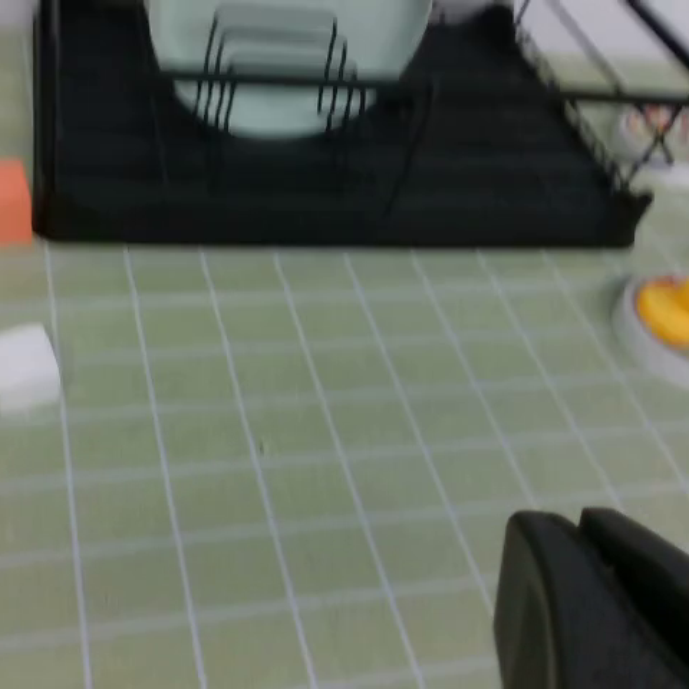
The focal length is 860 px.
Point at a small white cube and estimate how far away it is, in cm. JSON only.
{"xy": [19, 359], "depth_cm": 45.9}
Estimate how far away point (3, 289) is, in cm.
53.0
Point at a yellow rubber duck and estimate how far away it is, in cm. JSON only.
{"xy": [666, 300], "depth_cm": 55.9}
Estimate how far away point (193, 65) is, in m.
0.607
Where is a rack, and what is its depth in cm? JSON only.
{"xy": [475, 151], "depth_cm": 67.9}
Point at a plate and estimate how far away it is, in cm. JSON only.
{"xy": [348, 39], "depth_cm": 60.9}
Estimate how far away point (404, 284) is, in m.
0.597
